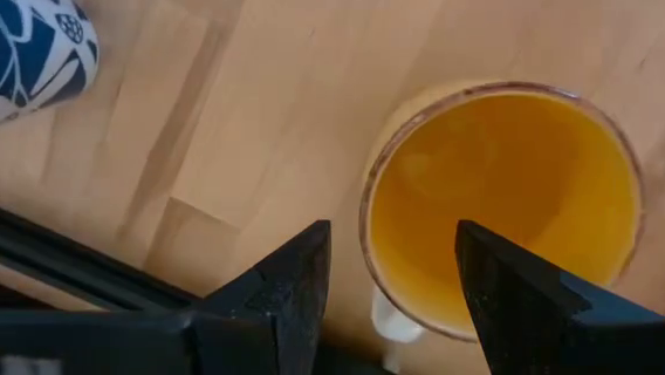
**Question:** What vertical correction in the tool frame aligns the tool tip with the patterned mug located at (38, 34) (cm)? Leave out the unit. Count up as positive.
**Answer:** +5.4

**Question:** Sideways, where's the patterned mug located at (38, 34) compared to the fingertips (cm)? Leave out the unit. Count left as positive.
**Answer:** +14.3

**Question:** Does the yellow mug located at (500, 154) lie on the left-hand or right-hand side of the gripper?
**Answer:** right

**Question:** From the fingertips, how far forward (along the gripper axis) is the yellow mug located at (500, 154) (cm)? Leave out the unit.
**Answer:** 10.5

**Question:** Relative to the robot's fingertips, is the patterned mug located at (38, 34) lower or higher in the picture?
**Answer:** higher

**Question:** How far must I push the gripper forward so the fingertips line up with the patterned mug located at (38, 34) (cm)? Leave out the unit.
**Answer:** 6.9

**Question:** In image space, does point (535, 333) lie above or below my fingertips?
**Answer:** below

